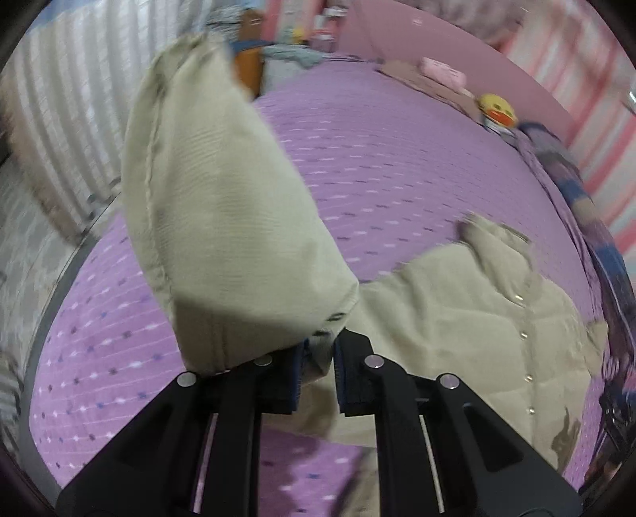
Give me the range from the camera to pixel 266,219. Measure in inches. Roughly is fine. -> 3 inches
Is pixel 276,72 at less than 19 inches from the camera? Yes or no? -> no
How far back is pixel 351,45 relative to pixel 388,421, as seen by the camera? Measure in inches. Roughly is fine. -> 43 inches
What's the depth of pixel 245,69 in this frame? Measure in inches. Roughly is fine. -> 45 inches
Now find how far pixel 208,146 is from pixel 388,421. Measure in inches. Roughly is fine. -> 4 inches
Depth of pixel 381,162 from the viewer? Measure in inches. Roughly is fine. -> 18 inches
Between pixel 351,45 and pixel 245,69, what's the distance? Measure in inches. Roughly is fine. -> 27 inches
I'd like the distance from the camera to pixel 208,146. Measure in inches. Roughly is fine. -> 3 inches
